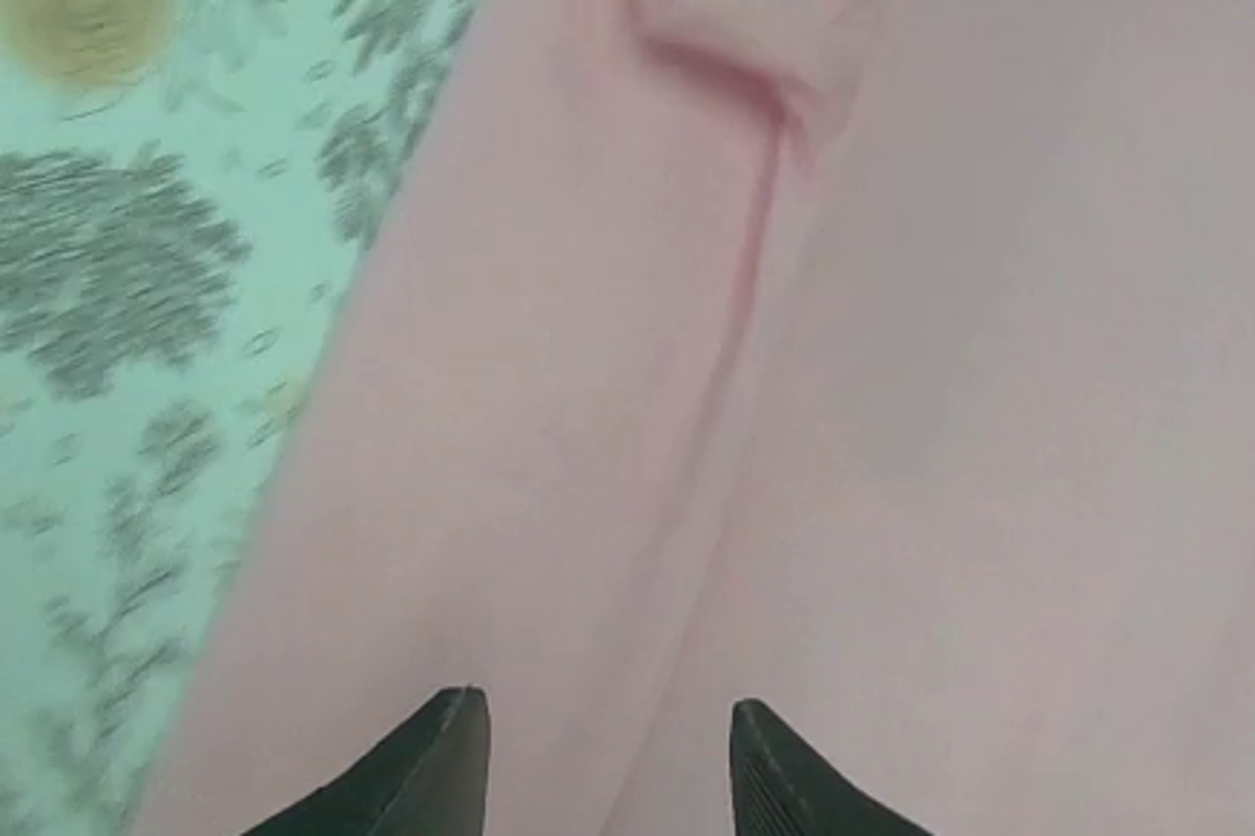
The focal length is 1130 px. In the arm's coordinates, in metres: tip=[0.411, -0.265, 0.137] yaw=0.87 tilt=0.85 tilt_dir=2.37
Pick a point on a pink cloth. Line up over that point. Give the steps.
Pink cloth: at (1121, 521)
Where the gripper would land: (568, 641)
Offset right in the image ≈ 0.135 m
Offset up in the image ≈ 0.029 m
Image right, in the arm's axes = (cos(yaw), sin(yaw)) = (cos(0.87), sin(0.87)) = (0.645, 0.764)
Image up, in the arm's axes = (-sin(yaw), cos(yaw)) = (-0.764, 0.645)
Move = offset right · image right + offset up · image up = 0.135 · (0.645, 0.764) + 0.029 · (-0.764, 0.645) = (0.065, 0.122) m
Goal = tip + move = (0.411, -0.265) + (0.065, 0.122) = (0.476, -0.143) m
Length of the move = √(0.065² + 0.122²) = 0.138 m
Lined up before the move (within 0.02 m)? 0.138 ≥ 0.02, so no
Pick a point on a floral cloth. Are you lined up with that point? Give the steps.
Floral cloth: at (61, 142)
Where the gripper would land: (568, 641)
Offset right in the image ≈ -0.117 m
Offset up in the image ≈ 0.115 m
Image right, in the arm's axes = (cos(yaw), sin(yaw)) = (cos(0.87), sin(0.87)) = (0.645, 0.764)
Image up, in the arm's axes = (-sin(yaw), cos(yaw)) = (-0.764, 0.645)
Move = offset right · image right + offset up · image up = -0.117 · (0.645, 0.764) + 0.115 · (-0.764, 0.645) = (-0.163, -0.015) m
Goal = tip + move = (0.411, -0.265) + (-0.163, -0.015) = (0.248, -0.280) m
Length of the move = √((-0.163)² + (-0.015)²) = 0.164 m
Lined up (within 0.02 m)? 0.164 ≥ 0.02, so no
